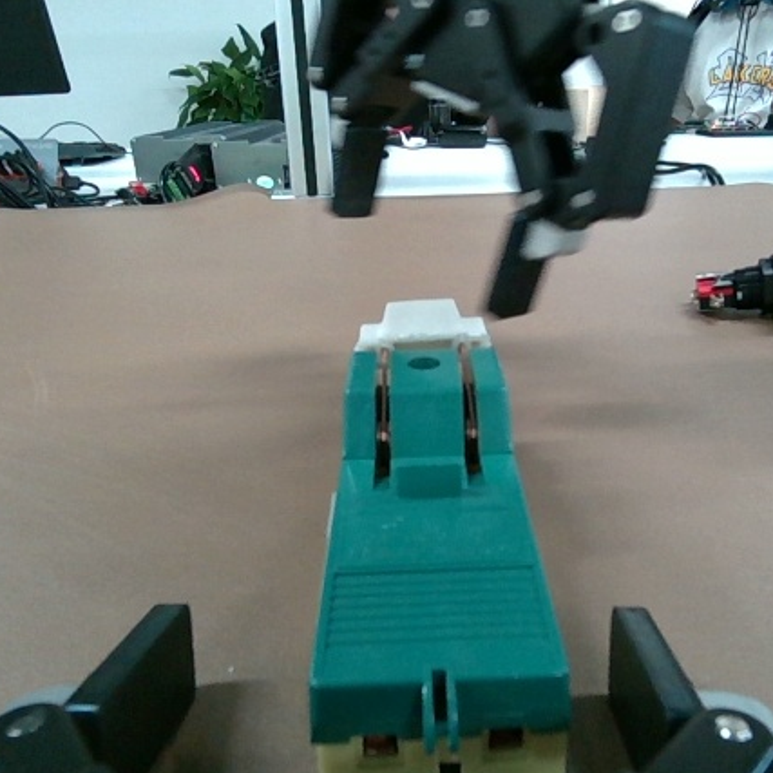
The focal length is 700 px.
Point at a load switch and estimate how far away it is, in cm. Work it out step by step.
Position in the image: (437, 553)
Endpoints: (327, 553), (537, 543)
Apparent size = √((537 − 327)² + (553 − 543)²) = 210 px
Physical size ≈ 4.3 cm
Distance from the camera = focal length × physical size ÷ apparent size = 700 × 4.3 ÷ 210 = 14.3 cm
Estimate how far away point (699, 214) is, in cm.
60.6
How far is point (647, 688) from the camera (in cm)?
12.1
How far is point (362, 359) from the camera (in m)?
0.193
